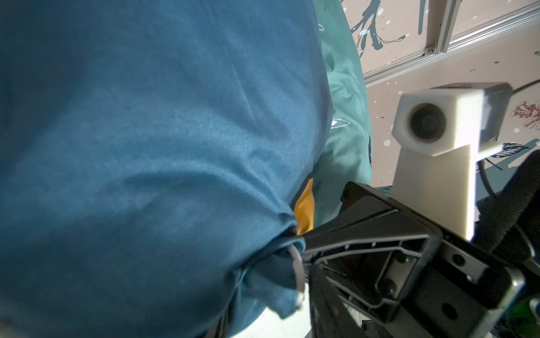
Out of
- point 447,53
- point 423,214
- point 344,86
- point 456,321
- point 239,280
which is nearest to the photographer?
point 239,280

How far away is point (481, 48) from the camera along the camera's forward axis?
2.048 feet

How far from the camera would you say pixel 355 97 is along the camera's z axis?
0.335 meters

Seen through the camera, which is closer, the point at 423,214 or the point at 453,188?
the point at 453,188

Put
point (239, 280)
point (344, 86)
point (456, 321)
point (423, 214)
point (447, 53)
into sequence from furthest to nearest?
point (447, 53), point (344, 86), point (423, 214), point (456, 321), point (239, 280)

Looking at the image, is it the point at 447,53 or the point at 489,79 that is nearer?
the point at 489,79

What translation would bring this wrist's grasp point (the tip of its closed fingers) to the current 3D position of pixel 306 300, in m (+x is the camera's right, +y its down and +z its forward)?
(0.068, 0.175, 0.242)

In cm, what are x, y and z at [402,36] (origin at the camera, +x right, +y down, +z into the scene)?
(45.6, -41.4, 64.4)

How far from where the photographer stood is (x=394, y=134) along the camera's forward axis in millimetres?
126

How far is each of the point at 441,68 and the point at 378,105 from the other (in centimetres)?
21.8

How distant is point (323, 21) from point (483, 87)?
29.8 centimetres

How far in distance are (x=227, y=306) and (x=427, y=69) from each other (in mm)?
952

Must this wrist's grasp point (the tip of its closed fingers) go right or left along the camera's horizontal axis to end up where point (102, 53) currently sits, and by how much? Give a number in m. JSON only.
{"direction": "left", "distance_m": 0.044}

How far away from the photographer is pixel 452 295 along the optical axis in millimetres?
106

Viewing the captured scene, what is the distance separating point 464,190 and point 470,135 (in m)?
0.030

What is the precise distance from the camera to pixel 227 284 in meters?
0.080

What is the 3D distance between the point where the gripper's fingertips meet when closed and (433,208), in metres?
0.115

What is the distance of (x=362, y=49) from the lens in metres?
0.691

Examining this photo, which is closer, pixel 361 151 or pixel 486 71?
pixel 361 151

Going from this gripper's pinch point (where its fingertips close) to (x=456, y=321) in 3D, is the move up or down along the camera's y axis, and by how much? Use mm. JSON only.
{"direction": "down", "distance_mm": 29}

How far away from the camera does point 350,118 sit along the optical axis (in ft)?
1.023

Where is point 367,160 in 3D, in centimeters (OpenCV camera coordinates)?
(18.3, -1.0, 35.1)

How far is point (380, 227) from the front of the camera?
0.114 metres

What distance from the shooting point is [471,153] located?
10.0cm

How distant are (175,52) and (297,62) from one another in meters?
0.081

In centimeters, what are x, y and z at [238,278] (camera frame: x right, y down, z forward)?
(-1.3, 4.5, 8.2)
